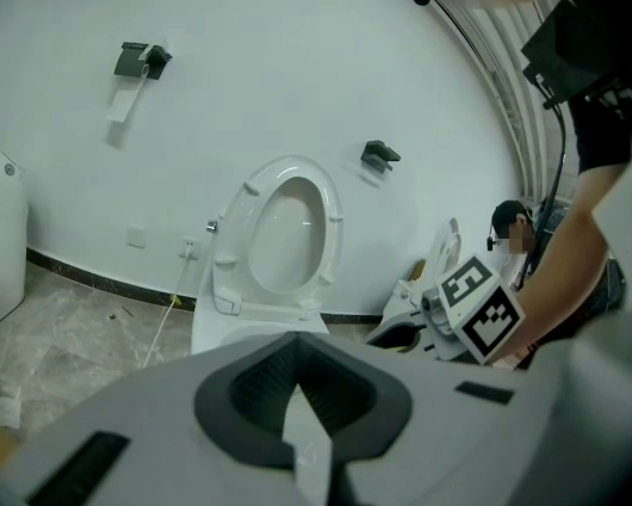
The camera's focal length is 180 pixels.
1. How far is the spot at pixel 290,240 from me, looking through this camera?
0.528 m or so.
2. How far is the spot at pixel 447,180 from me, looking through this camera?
1.179 m or so.
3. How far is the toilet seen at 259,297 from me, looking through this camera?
0.459 m or so.
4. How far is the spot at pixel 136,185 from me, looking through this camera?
0.491 m or so.
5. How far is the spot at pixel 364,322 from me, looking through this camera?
1.360 m or so.
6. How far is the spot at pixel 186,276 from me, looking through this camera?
0.723 m or so.
